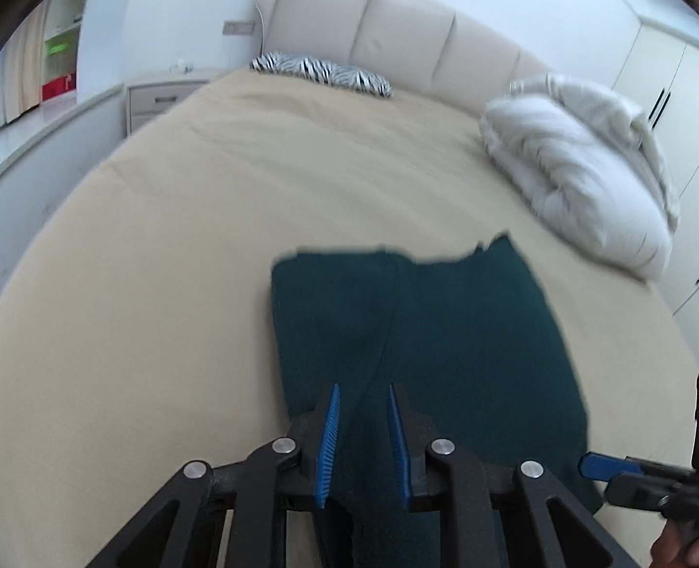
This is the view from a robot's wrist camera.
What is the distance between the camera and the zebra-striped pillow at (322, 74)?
It's roughly 1007 mm from the lens.
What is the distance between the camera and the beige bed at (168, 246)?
It's roughly 215 mm from the lens.
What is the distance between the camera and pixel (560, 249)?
It's roughly 478 mm from the lens.
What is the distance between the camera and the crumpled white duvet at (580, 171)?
It's roughly 439 mm from the lens.
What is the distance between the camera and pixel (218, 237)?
It's roughly 237 mm from the lens.
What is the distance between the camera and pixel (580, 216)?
It's roughly 461 mm from the lens.
